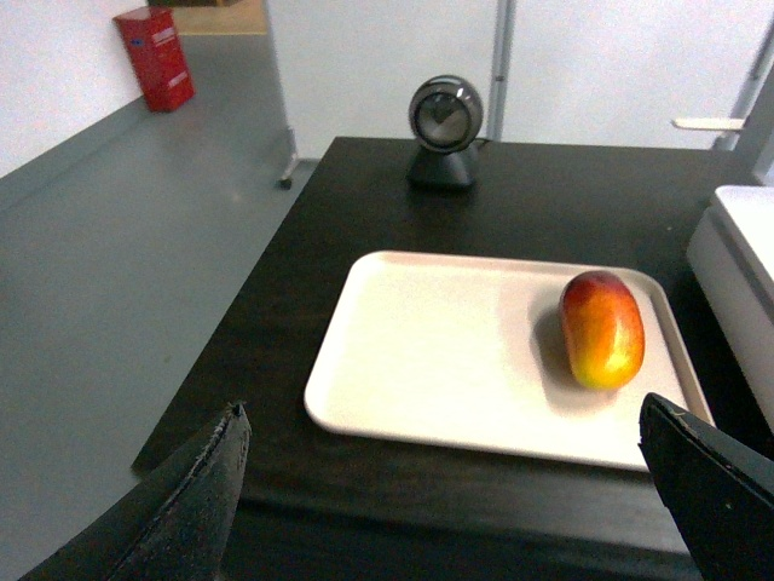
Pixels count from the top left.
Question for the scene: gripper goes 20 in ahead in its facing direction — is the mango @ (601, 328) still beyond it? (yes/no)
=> No.
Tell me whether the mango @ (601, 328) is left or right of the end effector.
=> right
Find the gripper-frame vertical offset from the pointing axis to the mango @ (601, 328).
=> Down: 5.2 in.
